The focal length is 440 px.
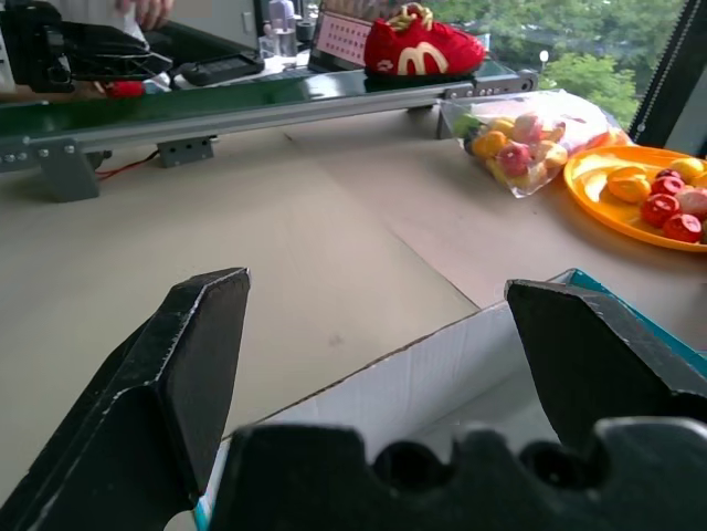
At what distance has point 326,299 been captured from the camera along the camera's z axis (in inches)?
13.88

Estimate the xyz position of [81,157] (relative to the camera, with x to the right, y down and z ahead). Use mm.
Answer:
(-257, -104, 418)

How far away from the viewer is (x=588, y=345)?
0.239ft

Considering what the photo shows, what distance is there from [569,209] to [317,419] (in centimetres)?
38.6

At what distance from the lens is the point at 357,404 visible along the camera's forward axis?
7.62 inches

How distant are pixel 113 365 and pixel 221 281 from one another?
1.08 inches

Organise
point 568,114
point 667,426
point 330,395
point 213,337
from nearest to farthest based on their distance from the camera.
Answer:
1. point 667,426
2. point 213,337
3. point 330,395
4. point 568,114

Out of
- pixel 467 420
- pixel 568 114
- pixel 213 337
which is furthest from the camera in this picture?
pixel 568 114

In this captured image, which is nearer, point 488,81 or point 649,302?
point 649,302

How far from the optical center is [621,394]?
6.6cm

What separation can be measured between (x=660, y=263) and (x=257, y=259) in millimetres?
356

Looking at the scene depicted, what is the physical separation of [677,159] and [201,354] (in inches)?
23.09

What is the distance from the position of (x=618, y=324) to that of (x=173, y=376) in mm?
68

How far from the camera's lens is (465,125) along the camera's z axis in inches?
21.01

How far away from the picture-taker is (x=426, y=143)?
59.0 cm

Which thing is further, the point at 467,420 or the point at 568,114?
the point at 568,114

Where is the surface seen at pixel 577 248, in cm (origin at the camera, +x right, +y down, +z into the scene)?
(21.3, -1.6, 40.2)

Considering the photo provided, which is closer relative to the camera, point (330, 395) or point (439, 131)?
point (330, 395)

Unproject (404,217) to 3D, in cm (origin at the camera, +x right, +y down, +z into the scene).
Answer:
(5.8, -4.9, 44.3)

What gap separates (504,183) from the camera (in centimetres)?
48.1

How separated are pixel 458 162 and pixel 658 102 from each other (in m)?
0.459

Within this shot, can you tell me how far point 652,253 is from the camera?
394 millimetres

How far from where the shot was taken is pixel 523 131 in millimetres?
483
